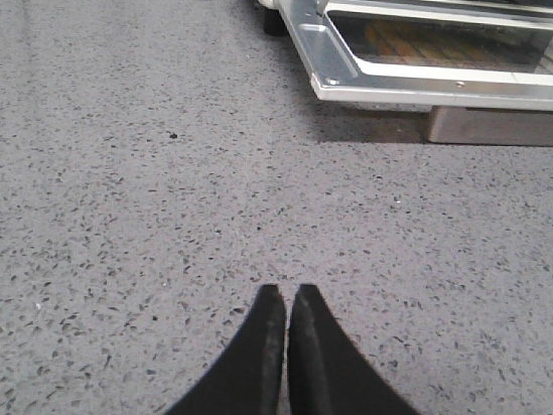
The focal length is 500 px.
Work out how far the spot at pixel 521,112 is from the camera's viewpoint. Report lengths in centimetres. Just the number. 27.5
What's the distance from my viewpoint to the spot at pixel 538,382 (centimetres)? Just the number. 16.5
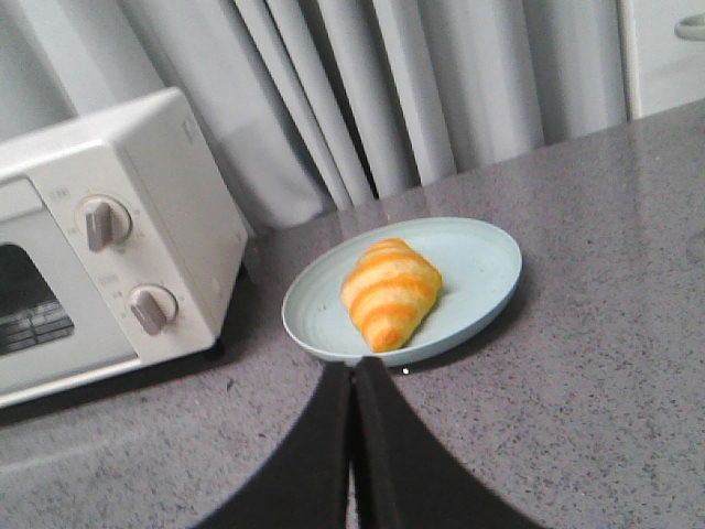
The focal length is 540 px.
Work out how far the spot at pixel 630,18 is from the camera's viewpoint. Report lengths in centimetres. Just the number. 61.7
What's the distance from my viewpoint to the spot at pixel 473,456 (centimetres)? Just the number. 30.1
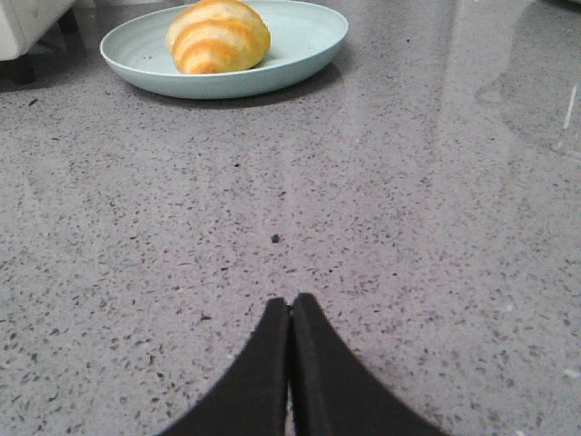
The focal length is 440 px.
Work out how far the spot at pixel 322,108 is from the camera's viewpoint. Report lengths in centimetres. Just the number. 30.7
What's the distance from my viewpoint to the spot at pixel 187,34 (centimetres)? Just the number. 33.2
